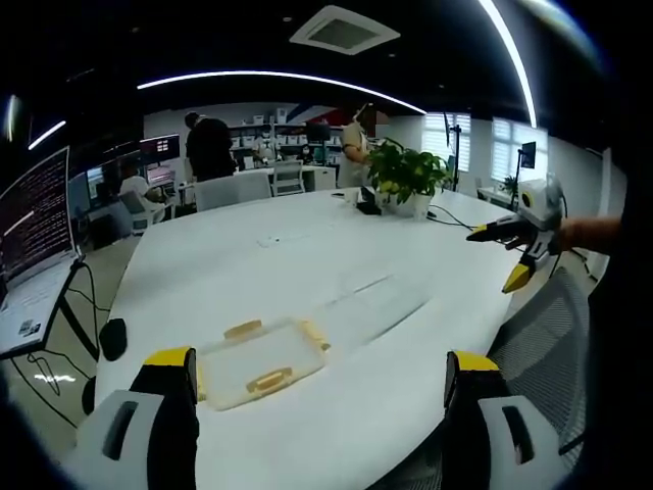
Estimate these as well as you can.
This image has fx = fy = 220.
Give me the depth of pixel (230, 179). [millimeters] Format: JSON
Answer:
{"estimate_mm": 1074}
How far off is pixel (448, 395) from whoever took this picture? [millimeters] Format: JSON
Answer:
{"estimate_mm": 69}
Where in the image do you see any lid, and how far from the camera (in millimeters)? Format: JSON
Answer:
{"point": [260, 362], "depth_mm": 264}
